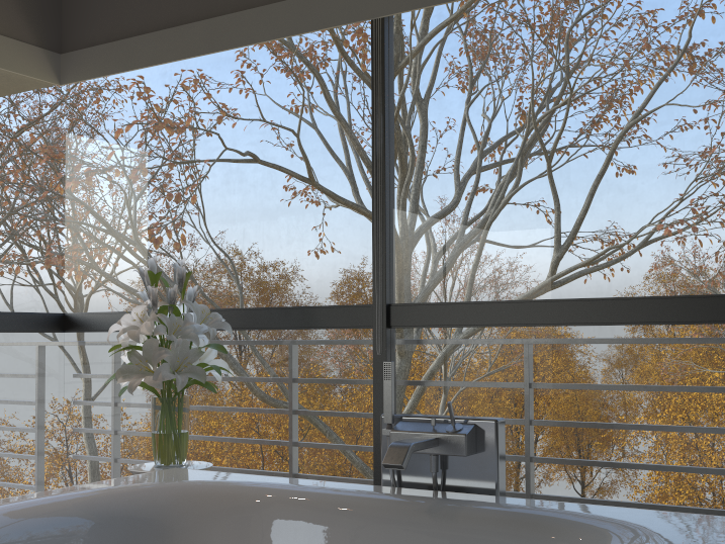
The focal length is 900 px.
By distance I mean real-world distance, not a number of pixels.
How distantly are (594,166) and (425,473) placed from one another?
258cm

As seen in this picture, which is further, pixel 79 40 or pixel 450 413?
pixel 79 40

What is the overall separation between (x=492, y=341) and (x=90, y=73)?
3332 millimetres

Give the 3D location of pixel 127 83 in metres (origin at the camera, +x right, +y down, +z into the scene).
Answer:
(-1.79, -1.44, 7.05)

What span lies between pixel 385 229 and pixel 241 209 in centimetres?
275

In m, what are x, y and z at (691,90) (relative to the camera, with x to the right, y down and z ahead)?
(1.70, -0.94, 4.58)

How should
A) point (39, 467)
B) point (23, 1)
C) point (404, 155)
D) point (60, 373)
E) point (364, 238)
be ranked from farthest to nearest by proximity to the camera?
point (404, 155), point (39, 467), point (60, 373), point (364, 238), point (23, 1)

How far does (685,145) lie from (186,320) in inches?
110

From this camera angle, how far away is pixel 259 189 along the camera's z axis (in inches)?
236

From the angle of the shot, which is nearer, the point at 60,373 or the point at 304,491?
the point at 304,491

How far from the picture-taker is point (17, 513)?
2.48 m

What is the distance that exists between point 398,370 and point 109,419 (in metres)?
9.89

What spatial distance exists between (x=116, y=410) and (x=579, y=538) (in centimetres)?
729

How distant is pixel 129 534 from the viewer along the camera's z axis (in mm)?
2674

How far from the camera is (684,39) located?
4682mm

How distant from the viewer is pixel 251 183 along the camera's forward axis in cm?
604

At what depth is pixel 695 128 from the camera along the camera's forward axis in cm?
460

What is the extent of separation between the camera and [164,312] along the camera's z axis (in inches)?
133

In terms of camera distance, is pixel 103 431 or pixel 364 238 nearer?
pixel 364 238

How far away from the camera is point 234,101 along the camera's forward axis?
6.30 m

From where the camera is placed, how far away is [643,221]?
4561 millimetres

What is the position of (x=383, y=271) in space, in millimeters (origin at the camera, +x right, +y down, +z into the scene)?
(82, -1, 3421)

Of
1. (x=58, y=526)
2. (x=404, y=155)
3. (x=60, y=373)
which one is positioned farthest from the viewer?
(x=404, y=155)
